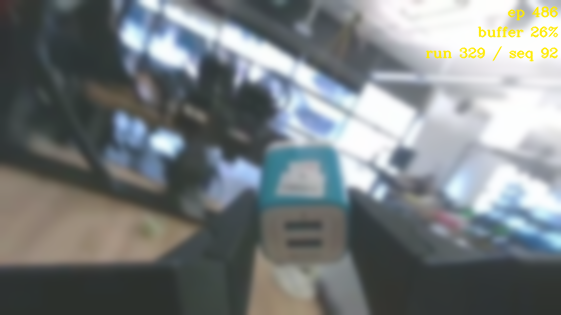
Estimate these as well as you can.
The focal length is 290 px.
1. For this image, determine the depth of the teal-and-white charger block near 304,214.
0.09 m
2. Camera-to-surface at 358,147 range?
4.61 m
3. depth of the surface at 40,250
0.42 m
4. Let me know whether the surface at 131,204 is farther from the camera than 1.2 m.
No
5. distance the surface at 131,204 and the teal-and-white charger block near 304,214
0.65 m
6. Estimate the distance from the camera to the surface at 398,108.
4.63 m
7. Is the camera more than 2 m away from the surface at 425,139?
Yes
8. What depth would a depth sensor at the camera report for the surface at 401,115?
4.67 m
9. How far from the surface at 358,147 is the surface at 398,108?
0.92 m
